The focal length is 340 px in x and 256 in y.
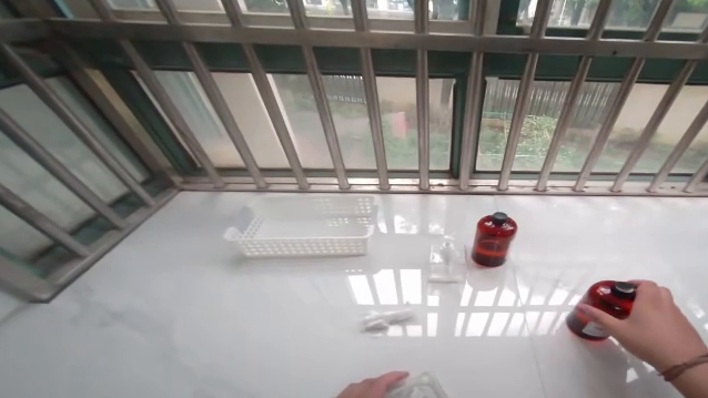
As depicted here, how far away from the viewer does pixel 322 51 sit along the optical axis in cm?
81.7

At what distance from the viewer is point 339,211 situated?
29.49 inches

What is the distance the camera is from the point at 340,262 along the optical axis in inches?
27.15

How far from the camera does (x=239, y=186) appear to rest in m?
0.98

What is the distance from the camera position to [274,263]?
0.72 m

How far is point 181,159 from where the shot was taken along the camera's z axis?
1.03 metres

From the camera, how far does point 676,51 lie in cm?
50.2

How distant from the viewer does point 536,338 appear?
45.0 cm

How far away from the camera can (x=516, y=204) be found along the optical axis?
81.0 cm
